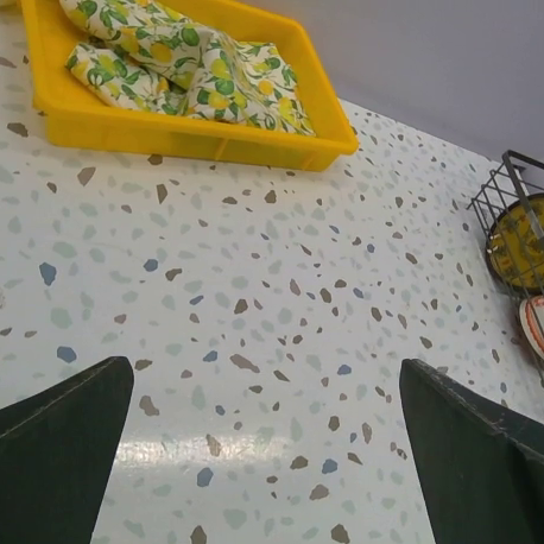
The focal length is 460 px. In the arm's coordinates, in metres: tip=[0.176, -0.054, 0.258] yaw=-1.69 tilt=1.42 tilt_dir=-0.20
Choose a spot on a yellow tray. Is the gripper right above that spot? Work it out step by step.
Yellow tray: at (77, 121)
Where the gripper would land: (116, 485)
Error right in the image ≈ -0.098 m
Error up in the image ≈ 0.297 m
Image right, in the arm's axes = (cos(yaw), sin(yaw)) = (cos(-1.69), sin(-1.69)) = (-0.119, -0.993)
Image up, in the arm's axes = (-sin(yaw), cos(yaw)) = (0.993, -0.119)
Move = error right * image right + error up * image up = -0.098 * (-0.119, -0.993) + 0.297 * (0.993, -0.119) = (0.307, 0.062) m
Target = tip + move = (0.176, -0.054) + (0.307, 0.062) = (0.483, 0.008) m
Distance to move = sqrt(0.307^2 + 0.062^2) = 0.313 m
Lined up (within 0.02 m)? 0.313 >= 0.02, so no
